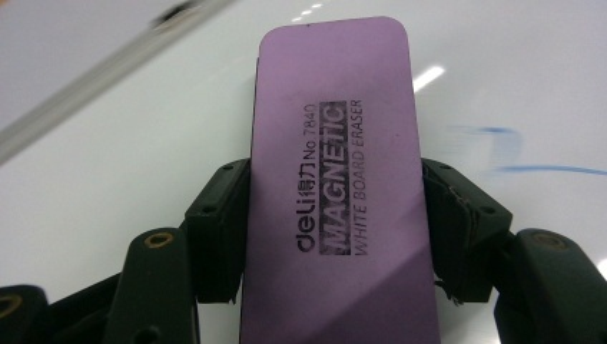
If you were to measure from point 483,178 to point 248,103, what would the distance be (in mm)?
98

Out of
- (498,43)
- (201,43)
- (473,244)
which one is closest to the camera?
(473,244)

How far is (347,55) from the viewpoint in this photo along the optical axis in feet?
0.30

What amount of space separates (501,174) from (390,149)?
0.06 meters

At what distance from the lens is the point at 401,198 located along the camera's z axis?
0.08 metres

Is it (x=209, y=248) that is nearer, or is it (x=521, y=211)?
(x=209, y=248)

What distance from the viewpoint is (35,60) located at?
0.589ft

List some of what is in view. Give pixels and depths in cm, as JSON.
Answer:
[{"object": "thin blue pen squiggle", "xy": [543, 168], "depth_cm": 10.8}]

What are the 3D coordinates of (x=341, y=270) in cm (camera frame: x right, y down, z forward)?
(0.9, 2.4, 7.7)

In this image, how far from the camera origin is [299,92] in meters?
0.09

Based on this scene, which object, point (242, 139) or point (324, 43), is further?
point (242, 139)

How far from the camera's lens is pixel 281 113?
9.0 cm

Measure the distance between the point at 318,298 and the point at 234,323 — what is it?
45 millimetres

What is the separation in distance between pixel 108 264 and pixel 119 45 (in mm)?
119

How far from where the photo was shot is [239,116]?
0.14 meters

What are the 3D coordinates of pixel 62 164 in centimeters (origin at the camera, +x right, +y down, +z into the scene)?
(-11.3, -0.4, 14.4)

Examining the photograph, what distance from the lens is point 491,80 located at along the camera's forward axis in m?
0.12

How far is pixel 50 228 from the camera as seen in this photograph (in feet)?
0.44
